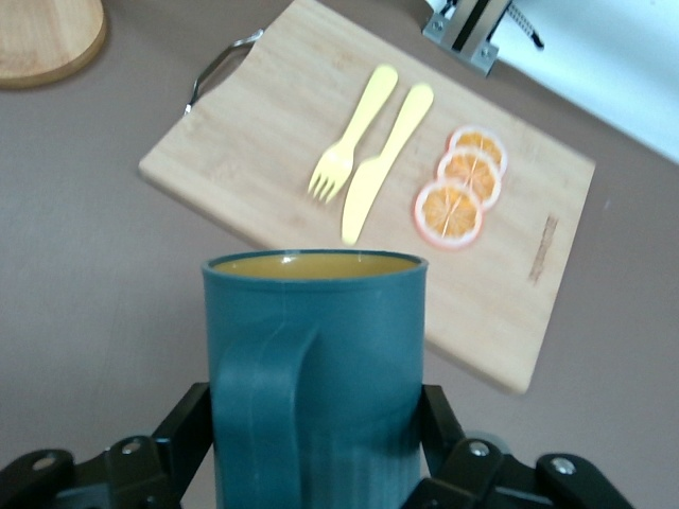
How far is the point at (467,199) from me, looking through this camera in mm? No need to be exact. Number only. 338
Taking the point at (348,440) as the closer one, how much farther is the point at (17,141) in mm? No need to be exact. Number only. 185
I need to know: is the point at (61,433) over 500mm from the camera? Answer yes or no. No
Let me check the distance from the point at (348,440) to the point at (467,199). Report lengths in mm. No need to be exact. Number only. 263
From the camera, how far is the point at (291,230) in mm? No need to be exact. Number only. 304
